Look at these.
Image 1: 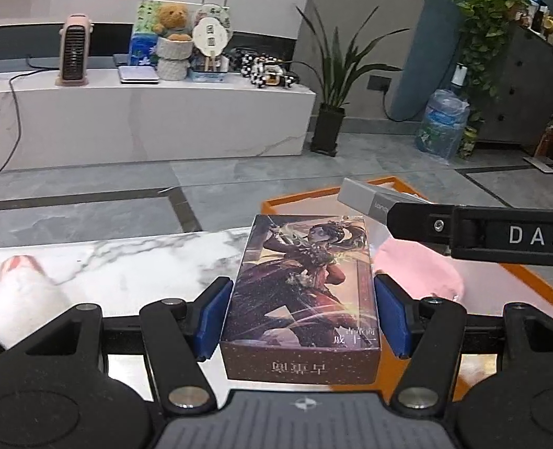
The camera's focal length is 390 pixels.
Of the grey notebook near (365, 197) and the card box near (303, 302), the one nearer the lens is the card box.
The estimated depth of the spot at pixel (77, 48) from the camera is 1.07 metres.
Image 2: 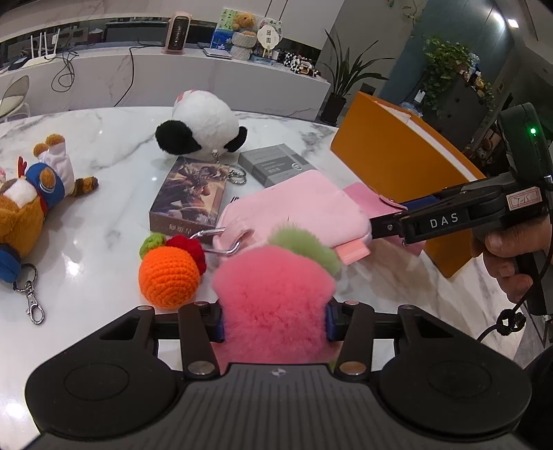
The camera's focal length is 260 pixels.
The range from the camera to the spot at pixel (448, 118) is 2.08 metres.
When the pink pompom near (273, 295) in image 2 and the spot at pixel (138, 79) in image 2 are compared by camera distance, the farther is the spot at pixel (138, 79) in image 2.
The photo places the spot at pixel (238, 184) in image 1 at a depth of 1.45 metres.
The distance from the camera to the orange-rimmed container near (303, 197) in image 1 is 0.41 metres.
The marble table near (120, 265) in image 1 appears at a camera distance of 0.42 metres.
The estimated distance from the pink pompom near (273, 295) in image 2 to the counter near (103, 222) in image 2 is 0.17 metres.
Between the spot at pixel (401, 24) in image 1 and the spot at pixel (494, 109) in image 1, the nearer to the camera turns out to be the spot at pixel (401, 24) in image 1.
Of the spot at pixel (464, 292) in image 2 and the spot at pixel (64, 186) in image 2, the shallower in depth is the spot at pixel (64, 186) in image 2.
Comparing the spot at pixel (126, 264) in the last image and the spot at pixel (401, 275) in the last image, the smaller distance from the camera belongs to the spot at pixel (126, 264) in the last image.
